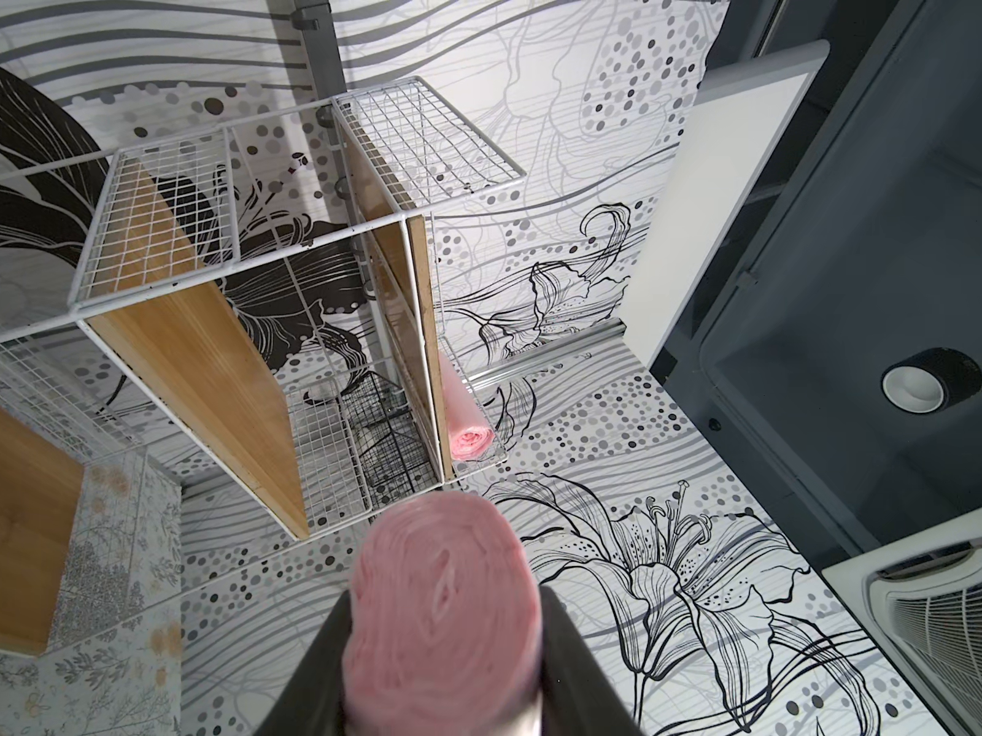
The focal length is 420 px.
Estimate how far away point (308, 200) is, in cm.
50.1
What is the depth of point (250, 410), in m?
0.374
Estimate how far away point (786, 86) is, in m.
0.657
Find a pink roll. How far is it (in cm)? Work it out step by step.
Location: (444, 642)
Edge pixels: (351, 613), (541, 613)
Span in pixels = 541 − 351 = 190 px
Real span ≈ 3.6 cm
Distance from the camera = focal length × real span / span in pixels = 420 × 3.6 / 190 = 8.0 cm
